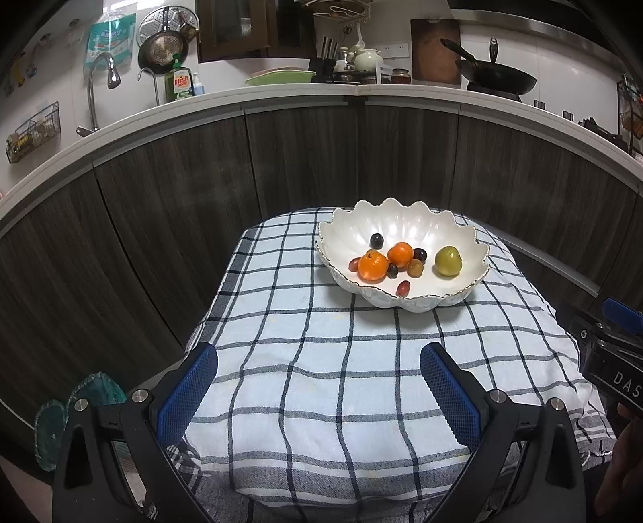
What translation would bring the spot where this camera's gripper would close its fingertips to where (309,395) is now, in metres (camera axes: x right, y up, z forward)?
(-0.008, -0.096, 0.113)

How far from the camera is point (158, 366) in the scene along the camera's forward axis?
64.9 centimetres

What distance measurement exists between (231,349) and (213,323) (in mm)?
57

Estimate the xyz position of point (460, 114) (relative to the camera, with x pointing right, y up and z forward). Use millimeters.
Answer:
(401, 445, 501)

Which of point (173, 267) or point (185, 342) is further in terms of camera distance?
point (185, 342)

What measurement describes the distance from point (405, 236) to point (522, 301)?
10.20 inches

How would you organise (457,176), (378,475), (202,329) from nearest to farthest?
(378,475) < (202,329) < (457,176)

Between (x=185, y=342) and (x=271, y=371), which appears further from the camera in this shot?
(x=185, y=342)

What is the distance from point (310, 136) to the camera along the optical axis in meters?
0.691

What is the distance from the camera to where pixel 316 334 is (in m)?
0.315

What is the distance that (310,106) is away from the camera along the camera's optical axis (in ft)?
2.072

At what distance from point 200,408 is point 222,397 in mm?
31

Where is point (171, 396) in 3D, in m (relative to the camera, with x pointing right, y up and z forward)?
(-0.049, -0.041, 0.065)

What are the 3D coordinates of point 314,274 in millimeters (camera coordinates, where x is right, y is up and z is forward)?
(-5, -1, 412)

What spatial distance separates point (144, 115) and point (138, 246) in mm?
312

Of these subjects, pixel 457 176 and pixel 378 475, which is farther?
pixel 457 176

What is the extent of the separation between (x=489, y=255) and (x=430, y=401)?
1.131ft

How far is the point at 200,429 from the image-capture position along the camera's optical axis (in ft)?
0.682

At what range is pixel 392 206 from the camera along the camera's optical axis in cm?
47.2

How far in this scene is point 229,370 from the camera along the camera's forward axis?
0.270 meters

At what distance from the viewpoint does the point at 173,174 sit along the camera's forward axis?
477 millimetres

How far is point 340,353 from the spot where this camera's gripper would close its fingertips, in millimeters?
172

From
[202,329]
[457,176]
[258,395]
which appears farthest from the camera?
[457,176]

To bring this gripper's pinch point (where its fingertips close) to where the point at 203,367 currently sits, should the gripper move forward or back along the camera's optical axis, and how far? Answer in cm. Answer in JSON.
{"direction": "back", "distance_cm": 4.0}

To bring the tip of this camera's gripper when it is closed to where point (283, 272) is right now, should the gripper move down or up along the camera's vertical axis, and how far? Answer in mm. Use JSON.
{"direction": "up", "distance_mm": 37}

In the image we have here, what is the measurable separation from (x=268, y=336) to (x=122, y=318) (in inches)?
19.96

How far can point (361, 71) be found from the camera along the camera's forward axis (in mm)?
952
